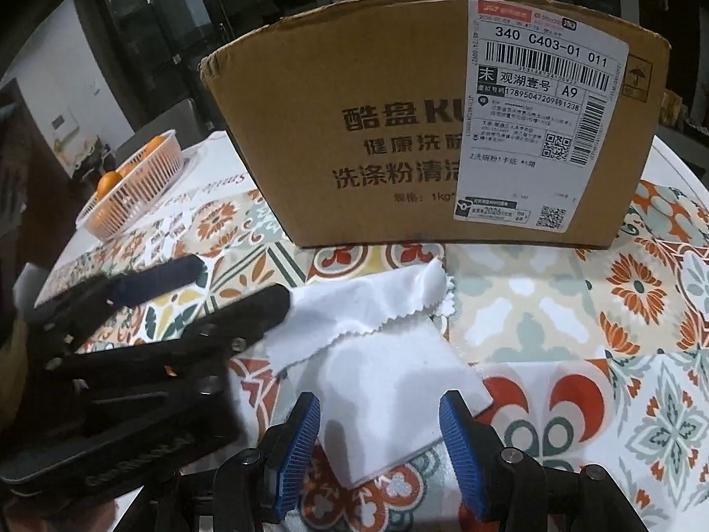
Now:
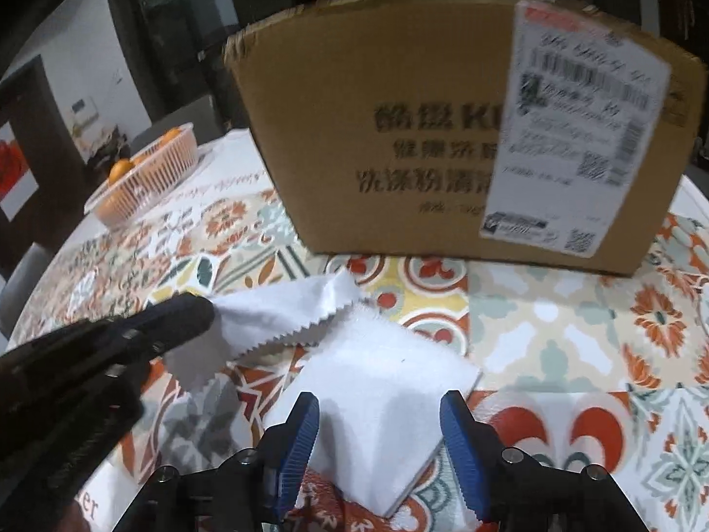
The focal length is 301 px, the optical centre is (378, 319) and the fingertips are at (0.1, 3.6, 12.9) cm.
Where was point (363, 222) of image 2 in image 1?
[344, 216]
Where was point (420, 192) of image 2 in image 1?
[393, 184]
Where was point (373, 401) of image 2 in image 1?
[367, 388]
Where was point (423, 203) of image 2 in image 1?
[398, 194]
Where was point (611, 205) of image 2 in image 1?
[579, 182]
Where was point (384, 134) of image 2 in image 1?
[355, 134]
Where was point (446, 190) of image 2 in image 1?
[418, 180]
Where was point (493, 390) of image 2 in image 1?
[473, 362]
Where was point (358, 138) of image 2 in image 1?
[331, 140]
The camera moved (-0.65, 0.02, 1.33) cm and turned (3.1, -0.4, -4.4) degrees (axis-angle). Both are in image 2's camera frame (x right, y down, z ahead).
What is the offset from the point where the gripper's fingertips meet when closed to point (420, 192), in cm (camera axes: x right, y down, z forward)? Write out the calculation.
Match in image 1: (393, 184)
Lens distortion: small
With the camera's turn undone = (393, 184) rotated by (-3.1, 0.4, 4.4) degrees = (404, 205)
Parallax in x = 404 - 420 = -16 px
Pixels from centre = 404 - 378 = 26 px
Depth = (focal length * move right - pixels from centre * move ahead) / parallax = (301 * (-0.65) - 26 * 1.33) / (-16) = (-195.65 - 34.58) / (-16) = -230.23 / (-16) = 14.4 cm
Right of the camera ≈ 2.2 cm
Down from the camera ≈ -6.5 cm
From the fingertips = (right, down, depth) - fingertips = (2.2, -6.5, 14.4) - (0.1, 3.6, 12.9) = (2.1, -10.1, 1.5) cm
Would the fingertips close on that exact spot? no
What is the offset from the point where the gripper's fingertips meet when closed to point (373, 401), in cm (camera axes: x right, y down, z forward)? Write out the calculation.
Match in image 1: (367, 388)
Lens distortion: too large to triangulate
Estimated depth ≈ 13.2 cm
Right of the camera = (x - centre x) * depth / focal length = (373 - 378) * 13.2 / 301 = -0.2 cm
Down from the camera = (y - centre y) * depth / focal length = (401 - 319) * 13.2 / 301 = 3.6 cm
From the fingertips = (right, down, depth) - fingertips = (-0.2, 3.6, 13.2) - (0.1, 3.6, 12.9) = (-0.3, 0.0, 0.3) cm
Would the fingertips close on that exact spot? yes
